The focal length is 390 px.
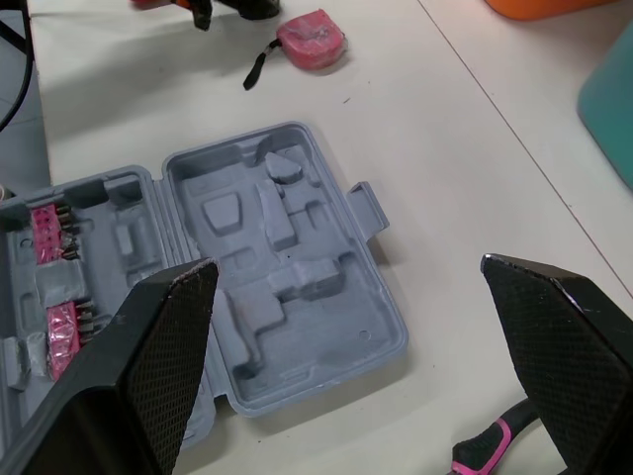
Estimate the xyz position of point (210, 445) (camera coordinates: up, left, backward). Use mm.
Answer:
(-126, 66, -235)

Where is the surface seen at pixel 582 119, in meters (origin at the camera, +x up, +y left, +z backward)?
(0.116, -0.257, -0.373)

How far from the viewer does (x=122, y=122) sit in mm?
338

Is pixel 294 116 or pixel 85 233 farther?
pixel 294 116

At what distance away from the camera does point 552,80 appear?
407mm

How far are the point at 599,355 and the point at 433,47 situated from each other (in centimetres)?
42.5

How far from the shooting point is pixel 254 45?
1.273 ft

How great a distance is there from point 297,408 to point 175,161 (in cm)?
20.1

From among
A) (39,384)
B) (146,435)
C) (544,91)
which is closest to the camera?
(146,435)

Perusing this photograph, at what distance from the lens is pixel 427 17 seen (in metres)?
0.437

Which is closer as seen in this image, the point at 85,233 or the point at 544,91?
the point at 85,233

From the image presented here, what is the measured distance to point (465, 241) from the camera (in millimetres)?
310

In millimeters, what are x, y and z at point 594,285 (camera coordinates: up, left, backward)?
(-9, -53, -73)

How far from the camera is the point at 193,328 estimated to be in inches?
3.25

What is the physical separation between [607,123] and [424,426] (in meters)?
0.309

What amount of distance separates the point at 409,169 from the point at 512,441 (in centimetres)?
21.6

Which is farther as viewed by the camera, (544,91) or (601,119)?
(544,91)

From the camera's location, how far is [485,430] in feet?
0.794

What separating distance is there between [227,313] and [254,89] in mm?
219

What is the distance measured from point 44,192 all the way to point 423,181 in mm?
295

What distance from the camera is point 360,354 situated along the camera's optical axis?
258mm

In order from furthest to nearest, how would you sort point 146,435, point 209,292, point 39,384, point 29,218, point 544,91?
point 544,91 > point 29,218 > point 39,384 > point 209,292 > point 146,435

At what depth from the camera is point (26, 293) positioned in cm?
26.5
